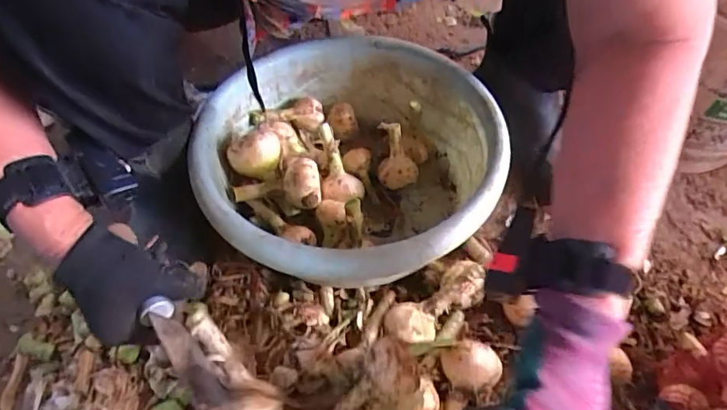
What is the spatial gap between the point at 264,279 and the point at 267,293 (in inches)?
0.76

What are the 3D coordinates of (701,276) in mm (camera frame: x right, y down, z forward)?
(401, 85, 590)

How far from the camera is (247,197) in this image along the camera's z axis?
55.0 centimetres

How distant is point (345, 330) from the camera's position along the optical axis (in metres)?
0.505

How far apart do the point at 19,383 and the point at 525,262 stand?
49.6 cm

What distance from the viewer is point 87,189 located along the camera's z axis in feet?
1.309

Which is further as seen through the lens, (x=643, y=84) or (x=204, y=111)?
(x=204, y=111)

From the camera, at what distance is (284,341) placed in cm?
48.9

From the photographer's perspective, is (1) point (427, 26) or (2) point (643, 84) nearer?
(2) point (643, 84)

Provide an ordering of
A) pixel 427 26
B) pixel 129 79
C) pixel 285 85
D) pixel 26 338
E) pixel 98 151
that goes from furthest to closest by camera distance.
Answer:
pixel 427 26 > pixel 285 85 > pixel 26 338 > pixel 98 151 > pixel 129 79

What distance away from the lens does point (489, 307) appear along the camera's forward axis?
0.548 meters

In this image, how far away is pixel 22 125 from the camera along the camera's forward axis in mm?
374

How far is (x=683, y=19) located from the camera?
302 mm

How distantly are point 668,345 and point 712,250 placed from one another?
16.5cm

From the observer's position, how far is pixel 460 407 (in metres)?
0.474

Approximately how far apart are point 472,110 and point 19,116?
431mm

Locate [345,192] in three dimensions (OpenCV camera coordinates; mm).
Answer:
(-20, -15, 567)

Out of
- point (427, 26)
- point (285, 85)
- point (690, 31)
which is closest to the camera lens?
point (690, 31)

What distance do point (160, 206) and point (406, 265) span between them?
0.261 meters

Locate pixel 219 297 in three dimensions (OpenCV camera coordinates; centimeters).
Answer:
(-14.8, 9.5, 51.0)

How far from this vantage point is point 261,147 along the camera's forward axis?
0.539 m

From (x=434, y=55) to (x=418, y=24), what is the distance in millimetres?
272

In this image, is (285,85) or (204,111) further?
(285,85)
